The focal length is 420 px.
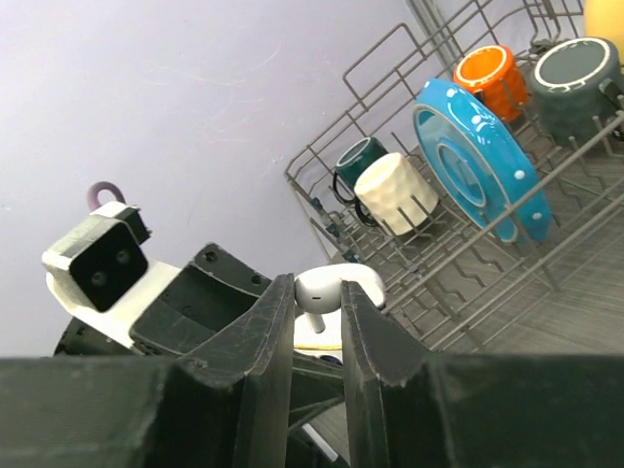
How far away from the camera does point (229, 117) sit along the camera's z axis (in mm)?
688

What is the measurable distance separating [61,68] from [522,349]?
0.66 metres

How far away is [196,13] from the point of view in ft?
2.10

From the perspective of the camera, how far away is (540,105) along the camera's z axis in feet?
1.54

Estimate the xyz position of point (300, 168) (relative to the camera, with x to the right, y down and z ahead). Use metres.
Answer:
(-0.020, -0.116, 0.748)

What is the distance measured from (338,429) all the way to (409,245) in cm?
25.8

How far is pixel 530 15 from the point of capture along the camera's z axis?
67.5 centimetres

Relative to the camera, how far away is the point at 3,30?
1.757 feet

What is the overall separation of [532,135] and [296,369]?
524 mm

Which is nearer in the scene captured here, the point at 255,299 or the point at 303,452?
the point at 255,299

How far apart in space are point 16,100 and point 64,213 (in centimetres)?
15.4

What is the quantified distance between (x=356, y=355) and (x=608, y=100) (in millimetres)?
477

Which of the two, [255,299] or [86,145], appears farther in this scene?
[86,145]

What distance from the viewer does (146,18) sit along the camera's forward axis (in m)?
0.61

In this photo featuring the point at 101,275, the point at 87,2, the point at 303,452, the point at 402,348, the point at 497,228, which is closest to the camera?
the point at 402,348

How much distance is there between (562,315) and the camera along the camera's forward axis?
0.41 m

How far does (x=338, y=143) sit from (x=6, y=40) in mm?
496

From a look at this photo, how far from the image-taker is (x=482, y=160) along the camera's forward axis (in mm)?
356

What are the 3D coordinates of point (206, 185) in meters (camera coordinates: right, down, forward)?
(-0.171, -0.078, 0.687)

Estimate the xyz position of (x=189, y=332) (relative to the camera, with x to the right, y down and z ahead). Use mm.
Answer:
(-63, 51, 219)

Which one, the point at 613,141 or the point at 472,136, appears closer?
the point at 472,136

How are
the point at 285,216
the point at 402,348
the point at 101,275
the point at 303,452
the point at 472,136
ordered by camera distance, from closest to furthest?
the point at 402,348 → the point at 101,275 → the point at 472,136 → the point at 303,452 → the point at 285,216

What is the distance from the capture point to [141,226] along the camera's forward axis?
0.26m
